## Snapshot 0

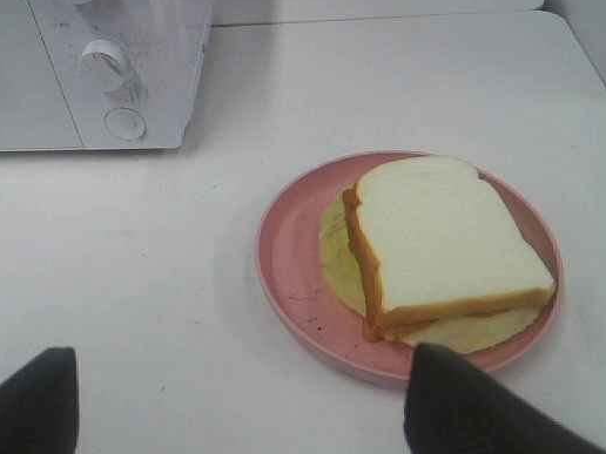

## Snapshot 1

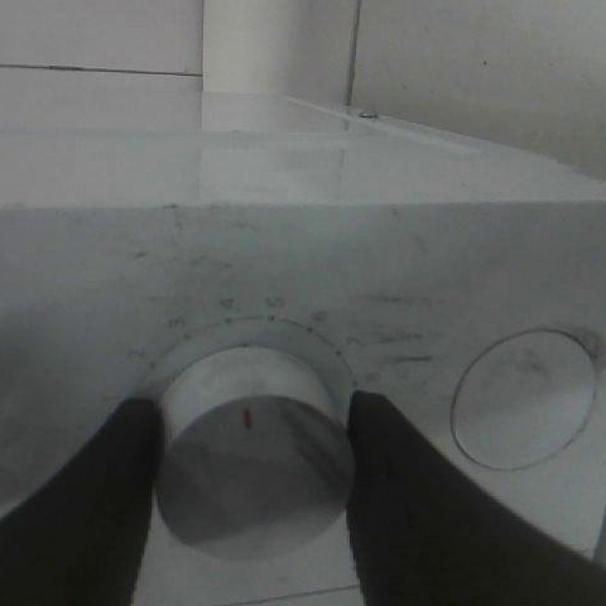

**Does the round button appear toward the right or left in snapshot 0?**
left

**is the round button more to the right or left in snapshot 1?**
right

